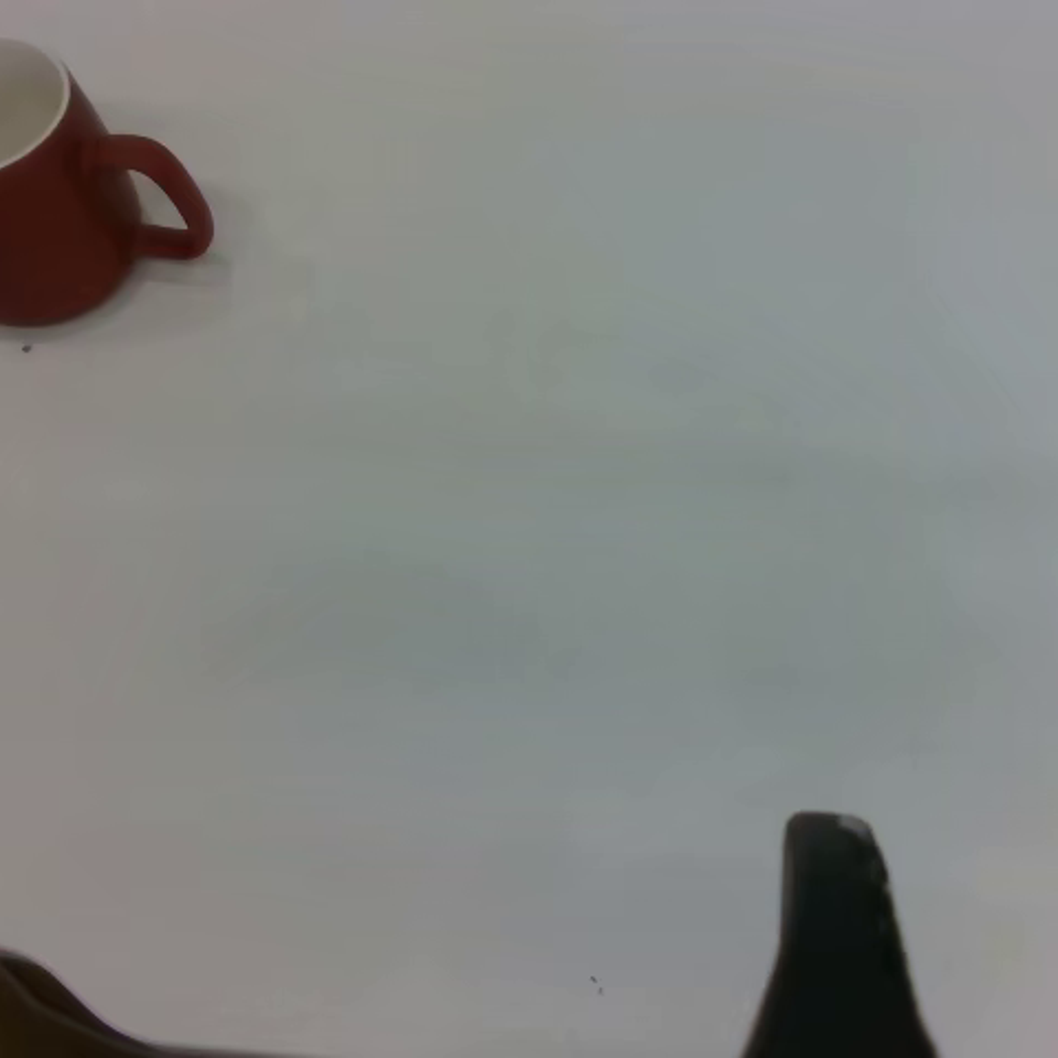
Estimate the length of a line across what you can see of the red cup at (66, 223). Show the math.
Actual size ≈ 10.7 cm
Opposite edges: (66, 67), (66, 320)
Size in pixels = 320 - 67 = 253 px
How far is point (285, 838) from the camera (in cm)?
47.2
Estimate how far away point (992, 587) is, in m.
0.523
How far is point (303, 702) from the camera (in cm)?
49.7
